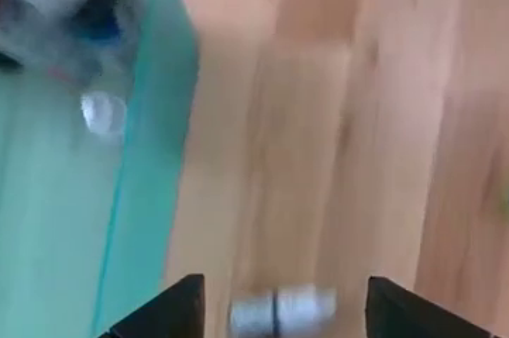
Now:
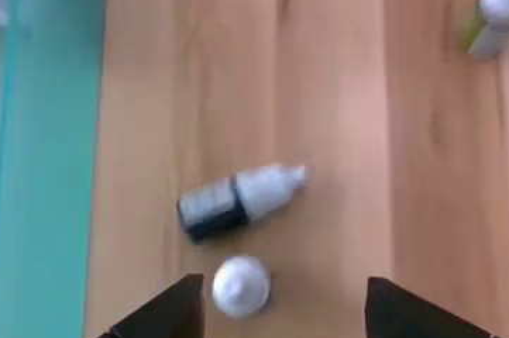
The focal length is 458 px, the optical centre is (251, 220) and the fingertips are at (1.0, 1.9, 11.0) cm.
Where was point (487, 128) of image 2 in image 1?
[507, 280]
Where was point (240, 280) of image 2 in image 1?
out of view
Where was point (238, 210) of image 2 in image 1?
[275, 327]
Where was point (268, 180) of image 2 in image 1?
[304, 305]
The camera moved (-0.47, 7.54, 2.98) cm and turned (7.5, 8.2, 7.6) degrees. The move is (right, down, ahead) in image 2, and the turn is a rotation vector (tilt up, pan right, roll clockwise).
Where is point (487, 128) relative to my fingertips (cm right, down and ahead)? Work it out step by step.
In image 1: (507, 280)
Lens distortion: small
Corrected for the turn = (507, 280) rotated by (-7.5, -8.2, -7.6) degrees = (440, 307)
Disparity in y = 307 - 128 = 179 px
Pixels from centre = 307 - 220 = 87 px
Depth = (focal length × move down - pixels from centre × move ahead) / disparity = (458 × 7.54 - 87 × 2.98) / 179 = (3453.32 - 259.26) / 179 = 3194.06 / 179 = 17.8 cm
Right of the camera = (x - centre x) × depth / focal length = (487 - 251) × 17.8 / 458 = 9.2 cm
Down from the camera = (y - centre y) × depth / focal length = (128 - 220) × 17.8 / 458 = -3.6 cm
From the fingertips = (right, down, depth) - fingertips = (9.2, -3.6, 17.8) - (1.0, 1.9, 11.0) = (8.2, -5.5, 6.8) cm
Between the fingers? no
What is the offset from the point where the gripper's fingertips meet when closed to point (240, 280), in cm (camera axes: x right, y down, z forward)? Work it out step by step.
In image 1: out of view, so can't triangulate
Depth ≈ 13.7 cm
Right of the camera = (x - centre x) × depth / focal length = (240 - 251) × 13.7 / 458 = -0.3 cm
Down from the camera = (y - centre y) × depth / focal length = (280 - 220) × 13.7 / 458 = 1.8 cm
From the fingertips = (right, down, depth) - fingertips = (-0.3, 1.8, 13.7) - (1.0, 1.9, 11.0) = (-1.3, -0.1, 2.7) cm
Between the fingers? no
